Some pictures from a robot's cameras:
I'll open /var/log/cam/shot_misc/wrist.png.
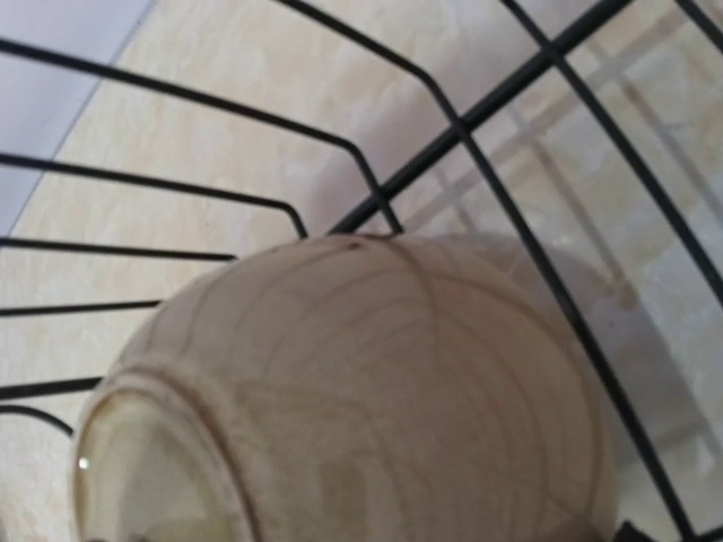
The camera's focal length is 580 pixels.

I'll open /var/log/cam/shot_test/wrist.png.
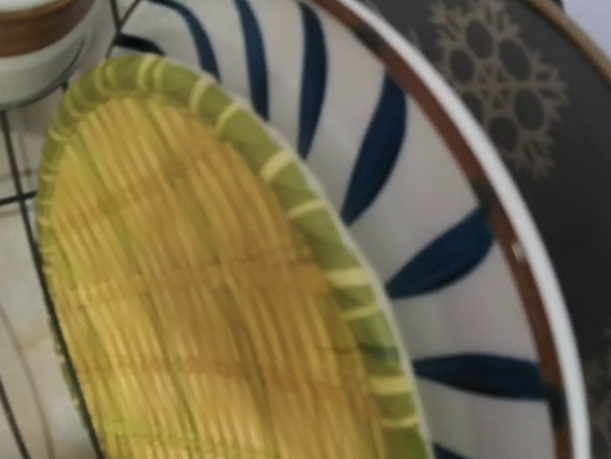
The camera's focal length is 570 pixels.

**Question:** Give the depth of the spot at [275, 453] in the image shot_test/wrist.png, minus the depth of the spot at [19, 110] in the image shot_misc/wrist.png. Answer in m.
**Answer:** -0.189

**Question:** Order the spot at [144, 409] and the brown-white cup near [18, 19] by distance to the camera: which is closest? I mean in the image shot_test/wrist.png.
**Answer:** brown-white cup near [18, 19]

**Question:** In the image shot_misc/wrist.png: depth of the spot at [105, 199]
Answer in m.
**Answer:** 0.285

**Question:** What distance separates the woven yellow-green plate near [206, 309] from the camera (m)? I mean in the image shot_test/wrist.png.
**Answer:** 0.154

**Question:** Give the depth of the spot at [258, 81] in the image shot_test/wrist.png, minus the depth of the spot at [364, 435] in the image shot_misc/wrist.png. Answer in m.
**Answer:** 0.051

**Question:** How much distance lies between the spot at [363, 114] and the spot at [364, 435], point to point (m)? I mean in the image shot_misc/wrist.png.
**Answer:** 0.123

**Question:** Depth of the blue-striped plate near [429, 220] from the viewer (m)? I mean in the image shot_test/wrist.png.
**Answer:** 0.094

